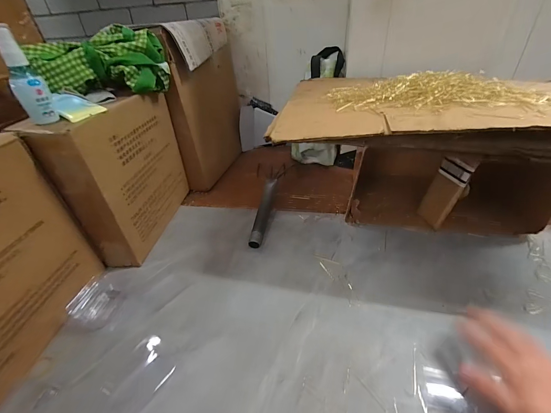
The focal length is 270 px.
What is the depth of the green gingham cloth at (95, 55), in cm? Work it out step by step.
Edges: (28, 61), (165, 58)
Real size ≈ 25.0 cm
Apparent size = √((165 - 28)² + (61 - 58)²) = 137 px
Depth = focal length · real size / apparent size = 270 · 25.0 / 137 = 49.3 cm
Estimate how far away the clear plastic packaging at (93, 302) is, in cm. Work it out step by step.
Edges: (107, 280), (67, 325)
Real size ≈ 9.6 cm
Apparent size = √((107 - 67)² + (325 - 280)²) = 60 px
Depth = focal length · real size / apparent size = 270 · 9.6 / 60 = 43.2 cm
